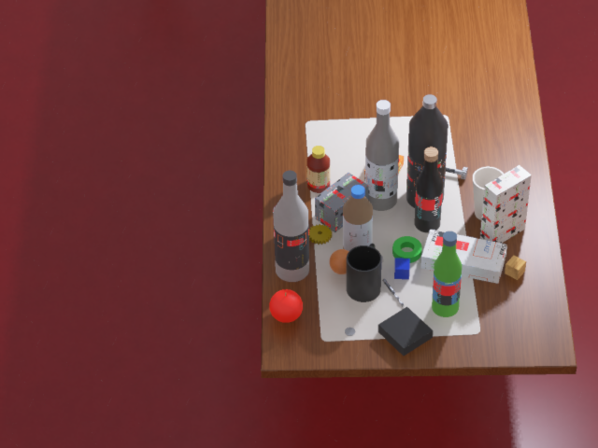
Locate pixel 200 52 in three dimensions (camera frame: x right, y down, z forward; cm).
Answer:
(-30.0, -52.1, 543.7)

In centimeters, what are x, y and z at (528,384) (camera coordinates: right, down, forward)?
(58.4, 40.8, 455.6)

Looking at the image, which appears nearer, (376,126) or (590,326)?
(376,126)

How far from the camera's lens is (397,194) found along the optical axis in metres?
4.14

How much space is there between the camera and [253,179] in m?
5.07

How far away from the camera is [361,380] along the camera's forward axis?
4572 millimetres

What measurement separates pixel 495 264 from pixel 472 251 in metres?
0.06

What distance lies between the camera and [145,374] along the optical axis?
15.079 feet

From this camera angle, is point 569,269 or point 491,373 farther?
point 569,269

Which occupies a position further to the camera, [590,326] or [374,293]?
[590,326]

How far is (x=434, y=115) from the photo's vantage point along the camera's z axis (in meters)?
3.94

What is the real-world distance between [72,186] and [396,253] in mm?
1363

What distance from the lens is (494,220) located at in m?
3.98

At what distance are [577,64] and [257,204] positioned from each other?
43.64 inches

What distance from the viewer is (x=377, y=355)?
3845 mm

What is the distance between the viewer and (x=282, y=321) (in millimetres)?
3887

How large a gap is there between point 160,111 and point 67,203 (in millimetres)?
439

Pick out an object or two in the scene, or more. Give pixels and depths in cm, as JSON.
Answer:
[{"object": "bottle", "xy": [291, 232], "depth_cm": 387.2}]
